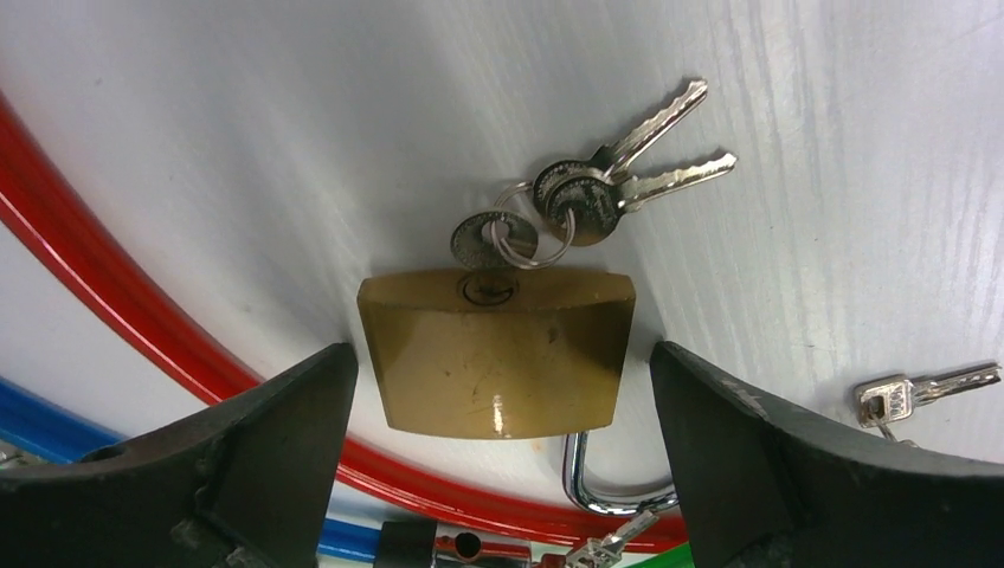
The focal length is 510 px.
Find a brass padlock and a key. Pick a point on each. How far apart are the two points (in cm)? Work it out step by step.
Brass padlock: at (496, 342), depth ≈ 12.5 cm
Key: at (600, 201), depth ≈ 11.6 cm
Offset in the image plane ≈ 4.1 cm
Depth offset = 12.5 − 11.6 = 0.9 cm
Distance = √(offset in the image plane² + depth offset²) = √(4.1² + 0.9²) = 4.2 cm
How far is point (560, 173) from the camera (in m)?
0.11
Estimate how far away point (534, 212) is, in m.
0.12
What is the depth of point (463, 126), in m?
0.11
